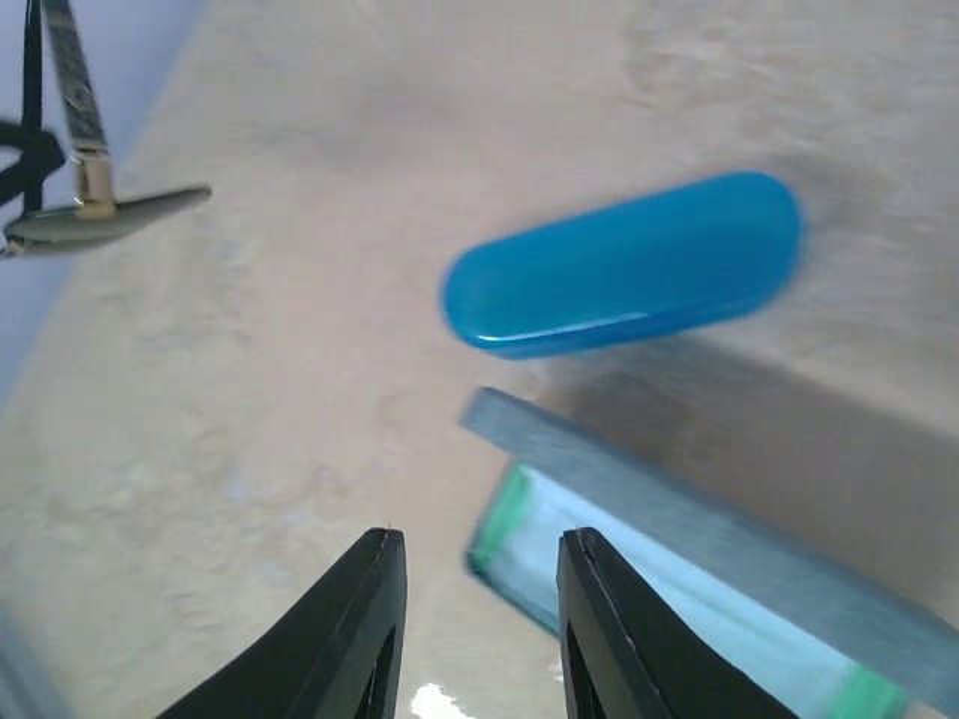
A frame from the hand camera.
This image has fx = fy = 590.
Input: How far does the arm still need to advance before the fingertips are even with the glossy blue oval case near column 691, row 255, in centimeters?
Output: 15.7 centimeters
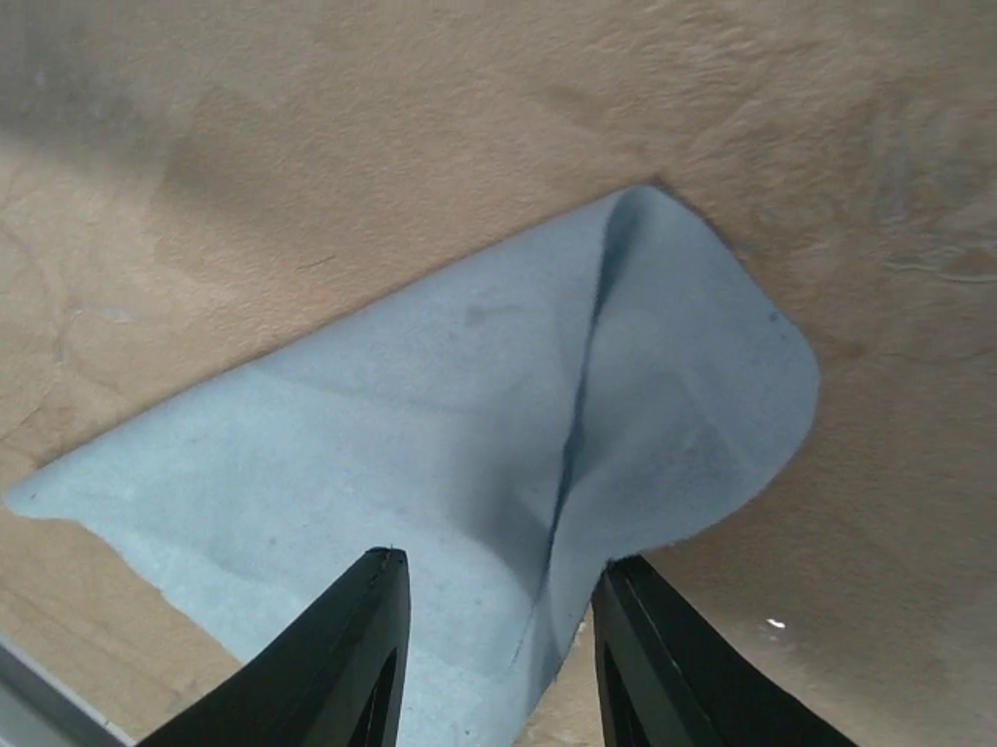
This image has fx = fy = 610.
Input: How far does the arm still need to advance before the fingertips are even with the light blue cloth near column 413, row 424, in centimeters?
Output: 2.4 centimeters
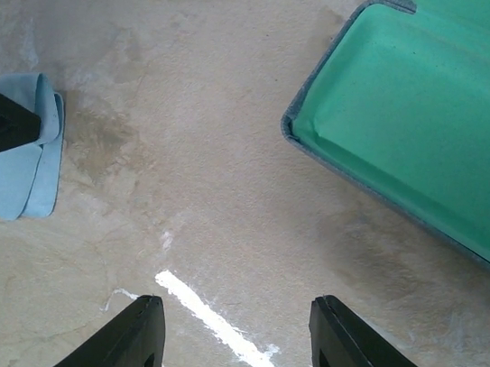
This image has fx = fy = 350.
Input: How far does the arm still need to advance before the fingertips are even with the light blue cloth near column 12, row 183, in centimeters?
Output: 12.9 centimeters
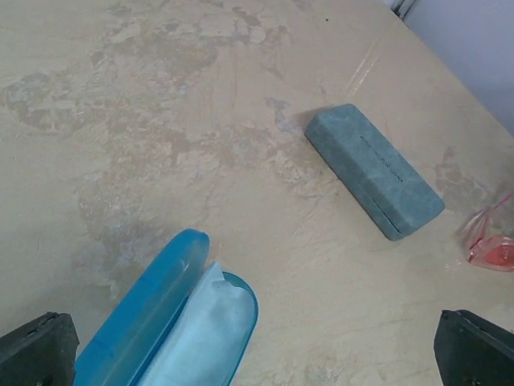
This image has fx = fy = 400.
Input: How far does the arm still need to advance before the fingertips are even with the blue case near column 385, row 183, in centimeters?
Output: 29.4 centimeters
